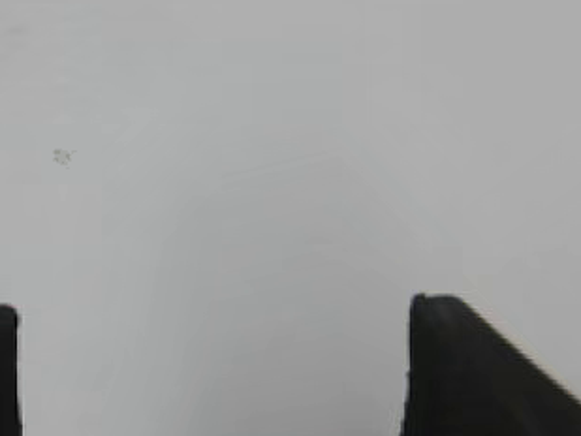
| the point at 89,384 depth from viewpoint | 34.1 centimetres |
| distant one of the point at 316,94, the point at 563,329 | the point at 316,94 |
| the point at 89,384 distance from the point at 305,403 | 8.0 centimetres |
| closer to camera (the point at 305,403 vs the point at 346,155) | the point at 305,403 |
